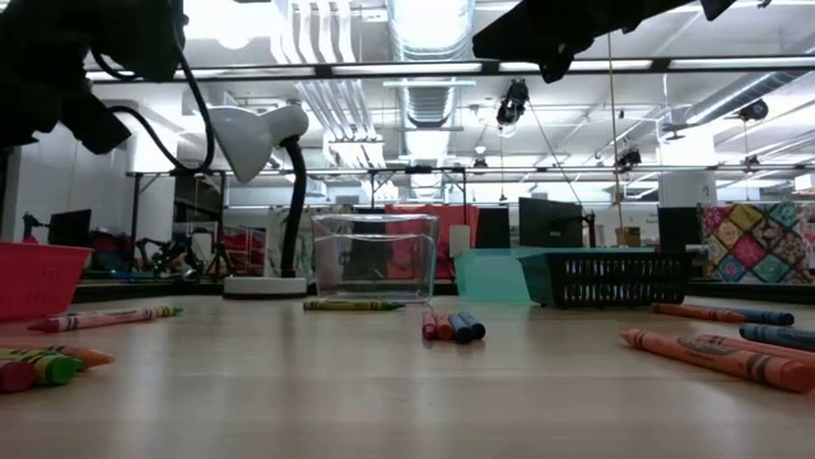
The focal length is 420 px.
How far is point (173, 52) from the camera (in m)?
0.360
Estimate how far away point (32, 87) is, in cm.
28.7
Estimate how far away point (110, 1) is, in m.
0.321
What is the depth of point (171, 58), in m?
0.359
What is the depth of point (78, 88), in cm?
35.9
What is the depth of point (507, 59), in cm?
39.5
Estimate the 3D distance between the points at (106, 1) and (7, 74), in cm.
9.2
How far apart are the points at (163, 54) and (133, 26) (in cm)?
3.4
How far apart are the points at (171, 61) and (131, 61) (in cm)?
3.0
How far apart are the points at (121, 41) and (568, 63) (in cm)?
40.1
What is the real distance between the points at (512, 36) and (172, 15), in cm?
28.9
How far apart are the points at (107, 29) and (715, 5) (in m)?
0.500
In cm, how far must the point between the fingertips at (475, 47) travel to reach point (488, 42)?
1.8
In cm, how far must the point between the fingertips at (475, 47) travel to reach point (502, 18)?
3.3
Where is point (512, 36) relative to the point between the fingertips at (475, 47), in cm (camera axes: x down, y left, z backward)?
0.0, -2.8, 2.4
